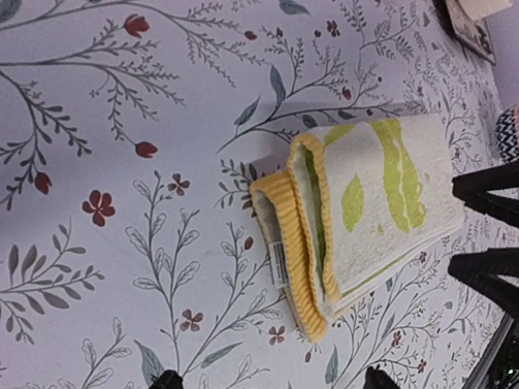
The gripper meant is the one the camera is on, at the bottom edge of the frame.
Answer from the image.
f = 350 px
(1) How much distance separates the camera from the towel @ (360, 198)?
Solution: It's roughly 25.3 centimeters from the lens.
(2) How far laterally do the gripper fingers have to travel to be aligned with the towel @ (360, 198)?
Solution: 6.3 centimeters right to line up with the towel @ (360, 198).
